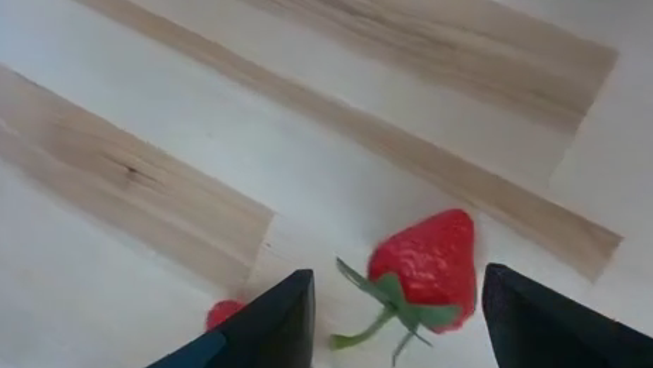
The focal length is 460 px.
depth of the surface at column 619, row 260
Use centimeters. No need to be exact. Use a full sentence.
From the viewpoint of this photo, the surface at column 619, row 260 is 12 cm away.
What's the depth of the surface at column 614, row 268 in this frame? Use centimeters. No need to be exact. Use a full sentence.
The camera sees the surface at column 614, row 268 at a depth of 12 cm.
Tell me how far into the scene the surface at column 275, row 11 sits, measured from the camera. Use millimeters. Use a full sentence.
The surface at column 275, row 11 appears at a camera distance of 148 mm.
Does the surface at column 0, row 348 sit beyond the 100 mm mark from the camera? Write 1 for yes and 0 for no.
1
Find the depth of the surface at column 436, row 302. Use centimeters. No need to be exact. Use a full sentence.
The range from the camera to the surface at column 436, row 302 is 11 cm.
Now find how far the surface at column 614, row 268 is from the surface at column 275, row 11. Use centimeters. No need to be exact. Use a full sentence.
In the real scene, the surface at column 275, row 11 and the surface at column 614, row 268 are separated by 13 cm, point to point.
